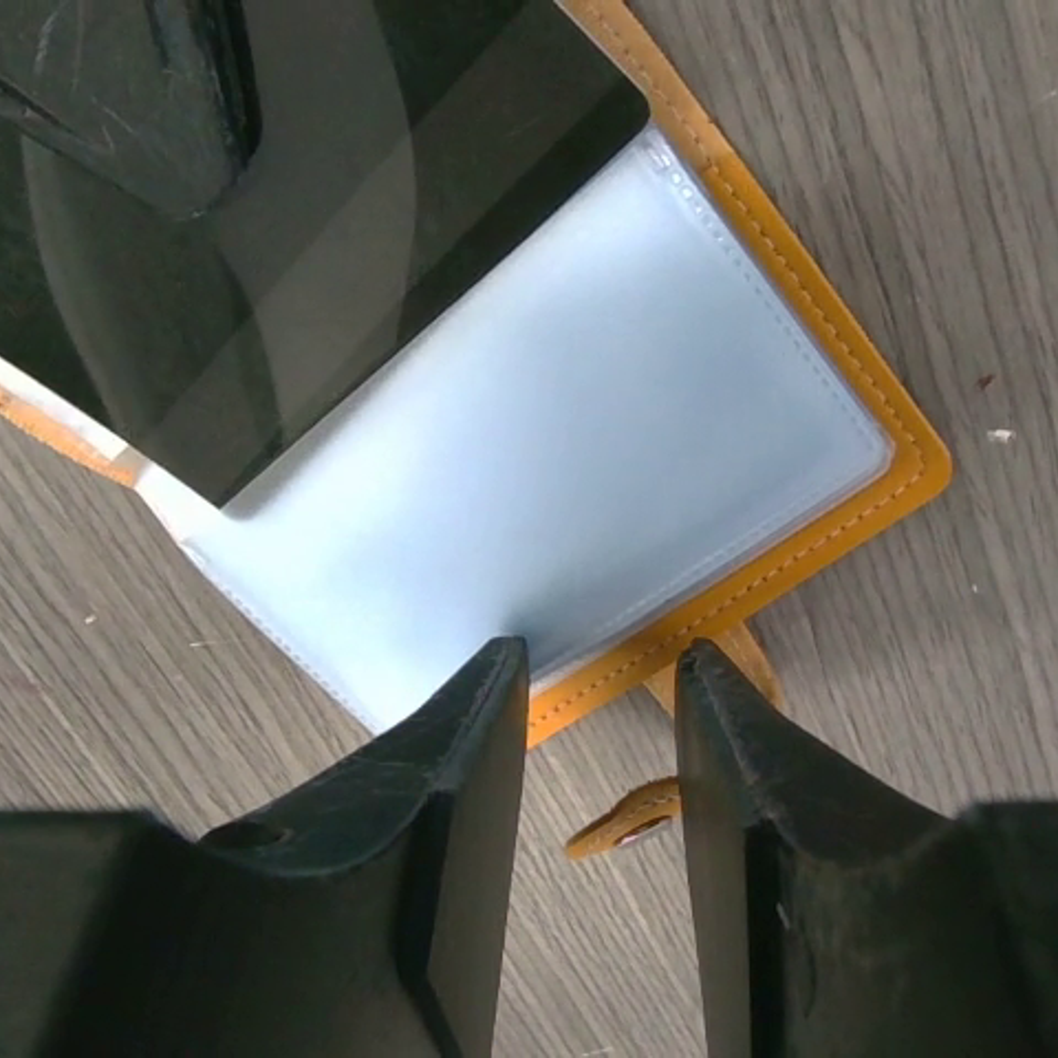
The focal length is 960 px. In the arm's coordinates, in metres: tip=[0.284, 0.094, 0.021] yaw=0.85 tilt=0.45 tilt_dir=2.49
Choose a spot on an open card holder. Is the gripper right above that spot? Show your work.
Open card holder: pixel (618, 486)
Going straight down, the gripper lands at: (595, 656)
Offset right in the image ≈ 0.003 m
Offset up in the image ≈ 0.030 m
Image right, in the arm's axes = (cos(yaw), sin(yaw)) = (cos(0.85), sin(0.85)) = (0.660, 0.751)
Image up, in the arm's axes = (-sin(yaw), cos(yaw)) = (-0.751, 0.660)
Move = offset right * image right + offset up * image up = 0.003 * (0.660, 0.751) + 0.030 * (-0.751, 0.660) = (-0.021, 0.022) m
Goal = tip + move = (0.284, 0.094) + (-0.021, 0.022) = (0.263, 0.116) m
Distance to move = sqrt((-0.021)^2 + 0.022^2) = 0.030 m
Lined up (within 0.02 m)? 0.030 >= 0.02, so no
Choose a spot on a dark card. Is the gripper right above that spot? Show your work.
Dark card: pixel (353, 243)
Going straight down, the gripper lands at: (595, 656)
Offset right in the image ≈ -0.029 m
Offset up in the image ≈ 0.062 m
Image right, in the arm's axes = (cos(yaw), sin(yaw)) = (cos(0.85), sin(0.85)) = (0.660, 0.751)
Image up, in the arm's axes = (-sin(yaw), cos(yaw)) = (-0.751, 0.660)
Move = offset right * image right + offset up * image up = -0.029 * (0.660, 0.751) + 0.062 * (-0.751, 0.660) = (-0.066, 0.019) m
Goal = tip + move = (0.284, 0.094) + (-0.066, 0.019) = (0.218, 0.113) m
Distance to move = sqrt((-0.066)^2 + 0.019^2) = 0.069 m
Lined up (within 0.02 m)? 0.069 >= 0.02, so no
